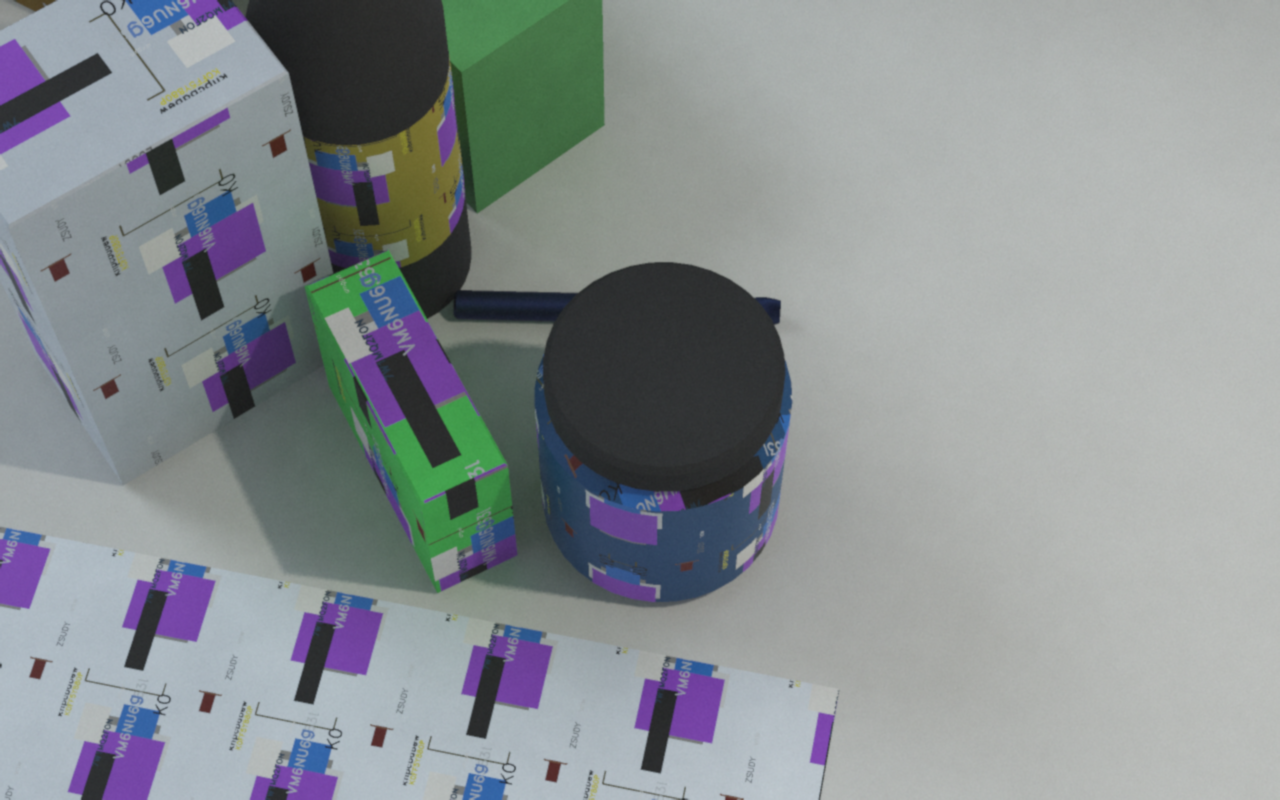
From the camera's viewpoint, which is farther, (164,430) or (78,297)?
(164,430)

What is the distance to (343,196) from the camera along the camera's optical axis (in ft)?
2.428

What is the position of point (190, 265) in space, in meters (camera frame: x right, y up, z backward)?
(-0.136, 0.041, -0.711)

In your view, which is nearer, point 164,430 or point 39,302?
point 39,302

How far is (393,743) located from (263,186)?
0.182 meters

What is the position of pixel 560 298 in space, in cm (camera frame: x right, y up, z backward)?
(-2.7, 3.5, -81.0)

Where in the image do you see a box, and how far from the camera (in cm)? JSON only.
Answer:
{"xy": [414, 420], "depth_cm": 72.1}

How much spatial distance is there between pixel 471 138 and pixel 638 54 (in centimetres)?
10.1

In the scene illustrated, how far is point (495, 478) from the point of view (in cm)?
71.9

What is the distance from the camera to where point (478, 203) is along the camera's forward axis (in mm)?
833

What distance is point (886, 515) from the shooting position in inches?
30.87

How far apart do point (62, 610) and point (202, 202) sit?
0.161 meters

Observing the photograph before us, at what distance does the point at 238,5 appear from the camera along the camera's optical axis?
0.880 meters

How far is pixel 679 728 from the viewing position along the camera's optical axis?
0.749m

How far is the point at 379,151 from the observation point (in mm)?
719

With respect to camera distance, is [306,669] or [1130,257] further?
[1130,257]

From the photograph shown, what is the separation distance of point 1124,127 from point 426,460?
303 mm

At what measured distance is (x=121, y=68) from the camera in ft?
2.185
